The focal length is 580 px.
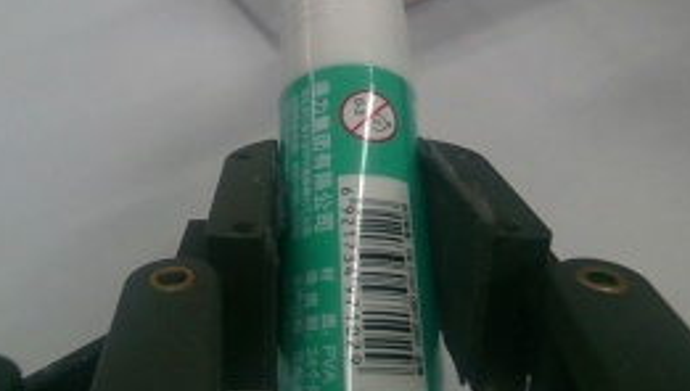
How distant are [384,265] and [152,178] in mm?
94

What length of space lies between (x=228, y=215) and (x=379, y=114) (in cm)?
2.7

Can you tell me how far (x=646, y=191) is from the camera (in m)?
0.180

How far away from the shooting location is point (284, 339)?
0.251 feet

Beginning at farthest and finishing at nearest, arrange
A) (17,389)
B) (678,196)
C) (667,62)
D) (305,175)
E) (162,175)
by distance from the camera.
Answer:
(667,62) > (678,196) > (162,175) > (305,175) > (17,389)

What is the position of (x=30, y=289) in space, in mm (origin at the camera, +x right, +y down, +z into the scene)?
(-72, 22, 126)

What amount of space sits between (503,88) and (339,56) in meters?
0.122

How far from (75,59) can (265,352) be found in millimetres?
135

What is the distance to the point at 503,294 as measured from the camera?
7.2 centimetres

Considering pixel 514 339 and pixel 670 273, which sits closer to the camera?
pixel 514 339

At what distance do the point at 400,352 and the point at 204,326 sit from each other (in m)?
0.026

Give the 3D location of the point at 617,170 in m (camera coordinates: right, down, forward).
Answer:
(0.083, -0.008, 0.184)

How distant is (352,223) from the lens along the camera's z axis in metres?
0.077

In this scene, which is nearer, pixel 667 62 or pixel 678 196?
pixel 678 196

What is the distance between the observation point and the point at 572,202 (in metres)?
0.172

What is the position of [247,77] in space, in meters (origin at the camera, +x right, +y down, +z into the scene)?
(-0.031, -0.037, 0.179)

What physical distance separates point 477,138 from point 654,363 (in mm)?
127

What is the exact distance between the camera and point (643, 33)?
0.757 ft

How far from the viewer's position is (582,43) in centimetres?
21.9

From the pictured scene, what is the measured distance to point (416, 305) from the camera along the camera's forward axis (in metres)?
0.076

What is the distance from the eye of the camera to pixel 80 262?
132mm

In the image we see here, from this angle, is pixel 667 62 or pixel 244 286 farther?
pixel 667 62

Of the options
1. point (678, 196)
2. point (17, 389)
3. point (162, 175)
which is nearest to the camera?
point (17, 389)
